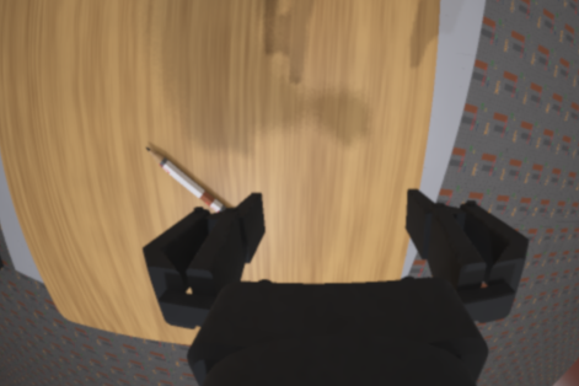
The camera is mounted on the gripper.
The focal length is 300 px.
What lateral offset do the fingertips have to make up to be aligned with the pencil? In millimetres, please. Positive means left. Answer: +116
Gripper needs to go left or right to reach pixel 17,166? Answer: left
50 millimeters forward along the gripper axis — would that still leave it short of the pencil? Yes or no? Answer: Yes
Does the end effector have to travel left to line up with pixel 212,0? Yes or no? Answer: Yes
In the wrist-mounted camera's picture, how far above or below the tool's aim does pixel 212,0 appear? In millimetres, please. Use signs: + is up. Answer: +131
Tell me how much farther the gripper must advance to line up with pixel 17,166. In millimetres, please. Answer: 42
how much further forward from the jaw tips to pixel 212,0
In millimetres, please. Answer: 66
